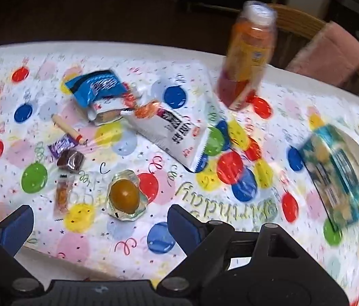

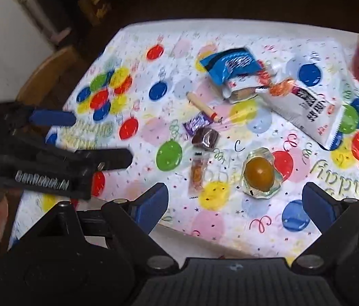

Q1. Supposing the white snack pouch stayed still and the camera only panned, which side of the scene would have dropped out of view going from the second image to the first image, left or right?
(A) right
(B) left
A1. (B)

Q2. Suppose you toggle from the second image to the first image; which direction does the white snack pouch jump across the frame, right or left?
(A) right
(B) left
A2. (B)

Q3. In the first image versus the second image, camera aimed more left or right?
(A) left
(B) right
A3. (B)

